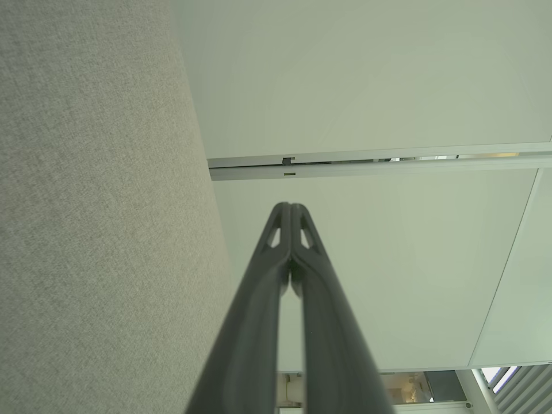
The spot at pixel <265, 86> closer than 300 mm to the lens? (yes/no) no
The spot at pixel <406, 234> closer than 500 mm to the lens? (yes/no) no
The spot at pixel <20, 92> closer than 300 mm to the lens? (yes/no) yes
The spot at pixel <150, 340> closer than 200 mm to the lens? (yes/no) no
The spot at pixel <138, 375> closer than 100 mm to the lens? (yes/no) no
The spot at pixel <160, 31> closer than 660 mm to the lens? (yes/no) yes
